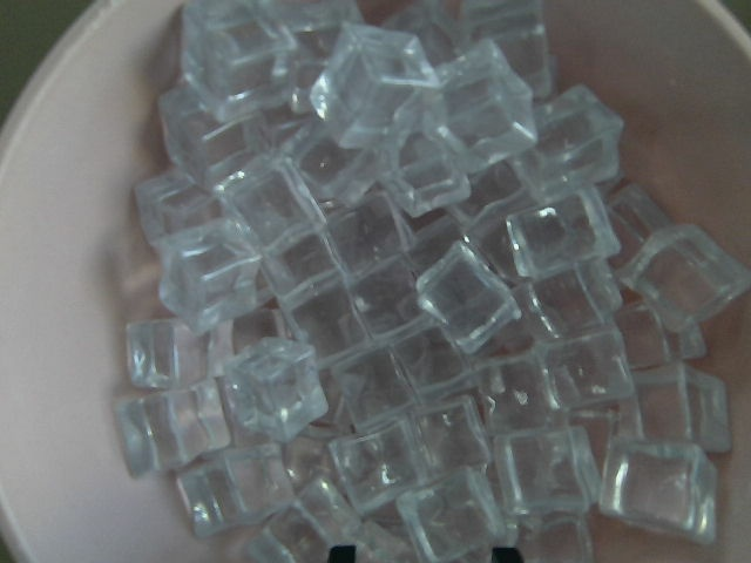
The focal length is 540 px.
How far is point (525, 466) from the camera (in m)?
0.163
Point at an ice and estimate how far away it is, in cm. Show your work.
Location: (658, 486)
Opposite edges: (654, 531), (671, 443)
Apparent size = sqrt((671 - 654)^2 + (531 - 443)^2) = 90 px
Physical size ≈ 2.5 cm
Depth = focal length * physical size / apparent size = 540 * 2.5 / 90 = 15.0 cm
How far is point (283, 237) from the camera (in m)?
0.164
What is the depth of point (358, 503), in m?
0.167
